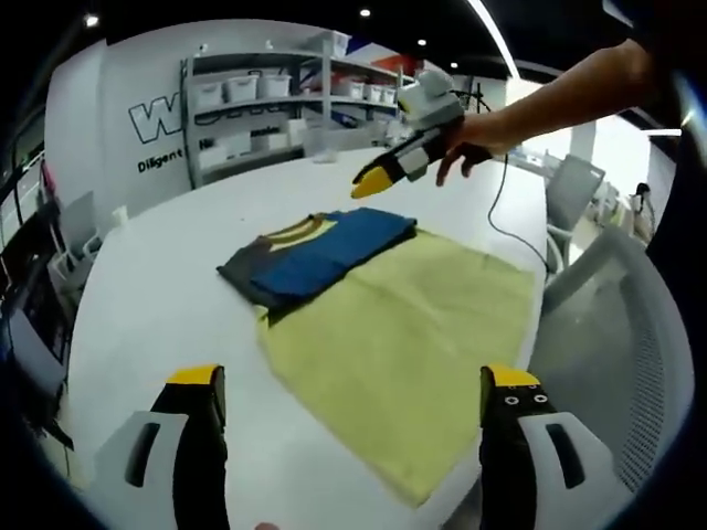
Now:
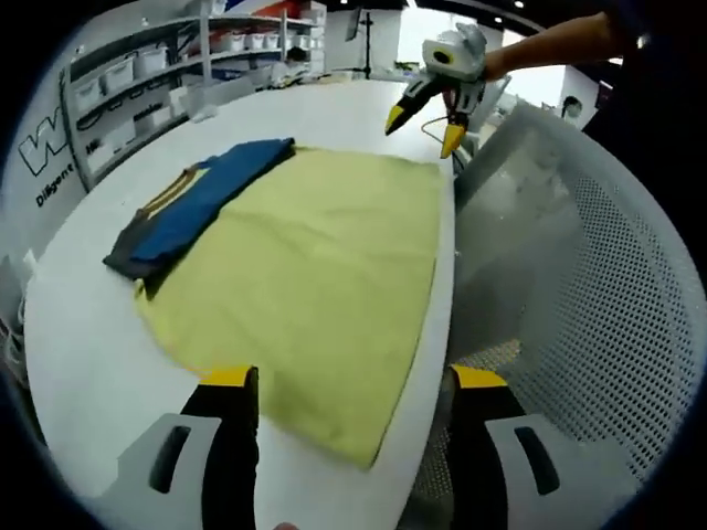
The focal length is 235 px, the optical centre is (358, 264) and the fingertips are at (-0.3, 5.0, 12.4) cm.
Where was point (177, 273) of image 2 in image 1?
[300, 314]
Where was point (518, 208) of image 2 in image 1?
[587, 328]
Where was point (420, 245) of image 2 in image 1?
[505, 348]
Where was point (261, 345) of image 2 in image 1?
[369, 398]
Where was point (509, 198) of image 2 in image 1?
[584, 315]
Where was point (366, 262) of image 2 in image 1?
[461, 354]
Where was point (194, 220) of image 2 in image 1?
[323, 273]
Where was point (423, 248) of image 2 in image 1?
[507, 352]
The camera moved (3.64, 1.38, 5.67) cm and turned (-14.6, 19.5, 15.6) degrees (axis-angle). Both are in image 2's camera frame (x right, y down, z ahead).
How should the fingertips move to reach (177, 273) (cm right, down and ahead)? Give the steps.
In image 1: (300, 314)
Lens distortion: too large to triangulate
Depth: about 18.1 cm
Right of the camera: about -17.8 cm
Down from the camera: about 0.9 cm
Offset = (right, down, depth) - fingertips = (-17.8, 0.9, 18.1) - (-0.3, 5.0, 12.4) = (-17.5, -4.1, 5.7) cm
Between the fingers? no
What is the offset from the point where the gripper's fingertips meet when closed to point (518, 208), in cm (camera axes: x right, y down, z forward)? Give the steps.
In image 1: (587, 328)
Lens distortion: too large to triangulate
Depth: about 19.4 cm
Right of the camera: about 16.3 cm
Down from the camera: about -5.7 cm
Offset = (right, down, depth) - fingertips = (16.3, -5.7, 19.4) - (-0.3, 5.0, 12.4) = (16.6, -10.7, 7.0) cm
Between the fingers? no
